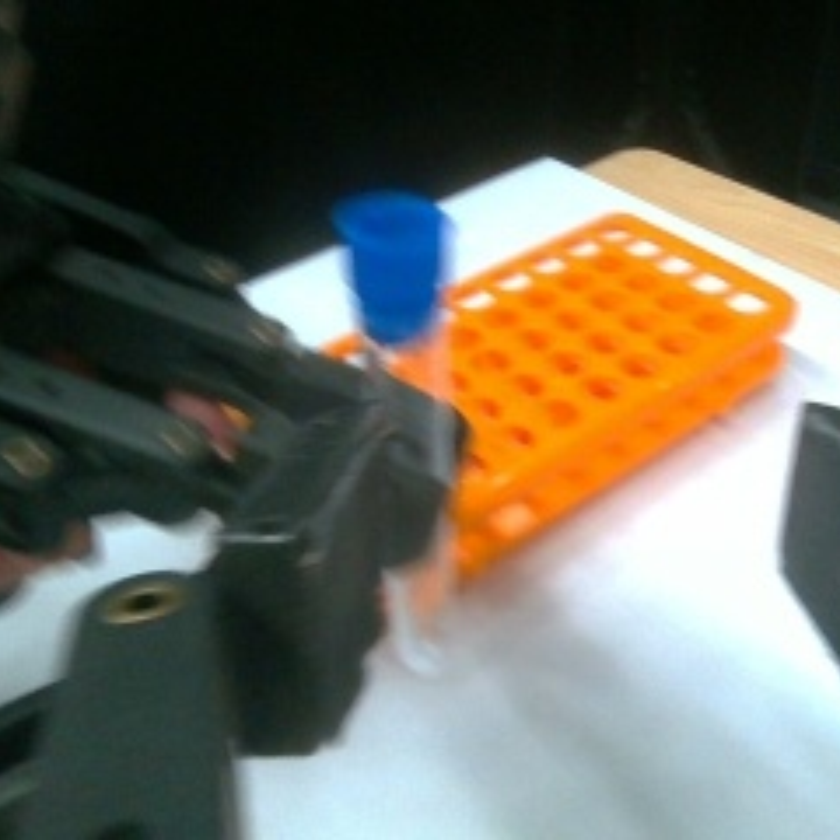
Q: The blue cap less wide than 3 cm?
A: Yes
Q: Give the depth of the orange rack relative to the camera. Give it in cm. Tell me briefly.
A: I'd estimate 33.7 cm.
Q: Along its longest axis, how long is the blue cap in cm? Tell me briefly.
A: It's 2.3 cm long.
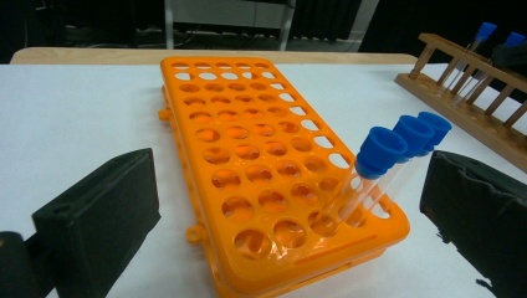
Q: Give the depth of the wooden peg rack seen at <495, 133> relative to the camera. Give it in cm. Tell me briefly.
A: I'd estimate 36.7 cm.
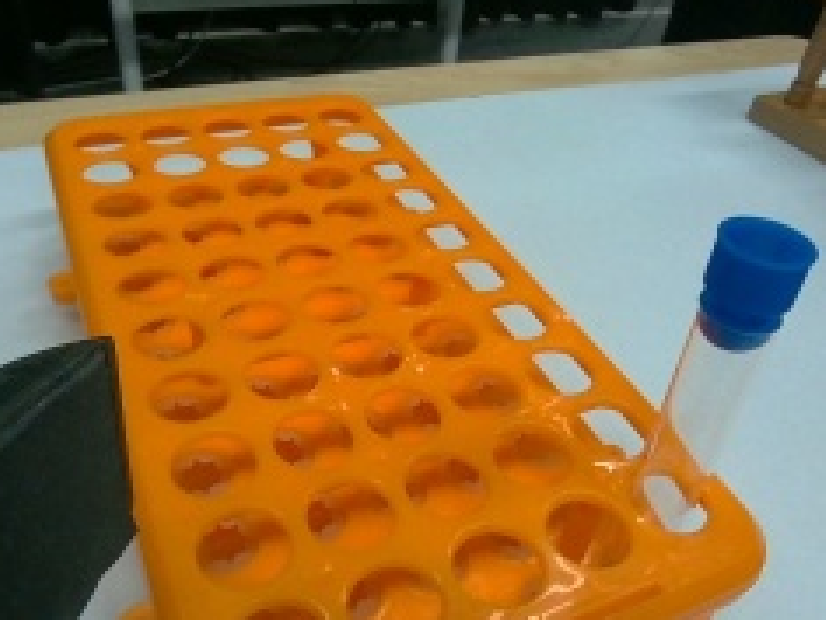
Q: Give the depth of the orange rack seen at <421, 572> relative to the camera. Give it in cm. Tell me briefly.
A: I'd estimate 14.9 cm.
